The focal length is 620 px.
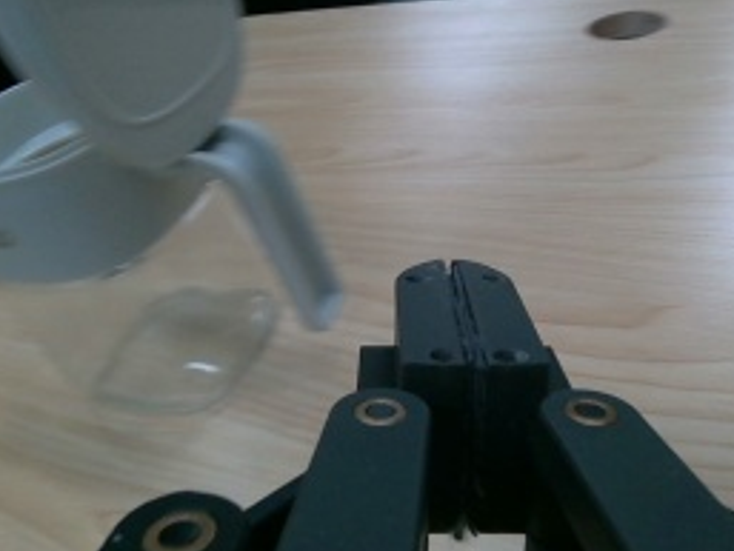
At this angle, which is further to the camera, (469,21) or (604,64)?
(469,21)

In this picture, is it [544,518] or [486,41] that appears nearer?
[544,518]

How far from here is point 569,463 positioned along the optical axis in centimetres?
6.3

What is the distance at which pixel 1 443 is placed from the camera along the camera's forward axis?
23.6 cm

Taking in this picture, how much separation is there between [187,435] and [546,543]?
16.7cm

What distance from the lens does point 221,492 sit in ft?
0.638

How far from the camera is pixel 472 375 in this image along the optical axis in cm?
8.0

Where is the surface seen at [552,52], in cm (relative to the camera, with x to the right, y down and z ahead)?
(11.8, -14.1, 38.8)

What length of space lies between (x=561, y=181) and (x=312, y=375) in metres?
0.144

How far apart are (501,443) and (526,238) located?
0.184 m

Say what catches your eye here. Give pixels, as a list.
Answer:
- lid (101,24)

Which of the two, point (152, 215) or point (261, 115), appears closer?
point (152, 215)

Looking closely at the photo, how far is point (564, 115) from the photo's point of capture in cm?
32.3

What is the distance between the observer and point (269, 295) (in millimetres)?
265

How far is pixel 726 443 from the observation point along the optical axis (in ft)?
0.539

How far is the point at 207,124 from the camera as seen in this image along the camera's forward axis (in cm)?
17.8

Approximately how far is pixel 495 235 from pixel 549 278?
0.036 metres

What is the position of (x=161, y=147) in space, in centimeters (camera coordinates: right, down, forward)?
(-5.4, -3.4, 16.6)
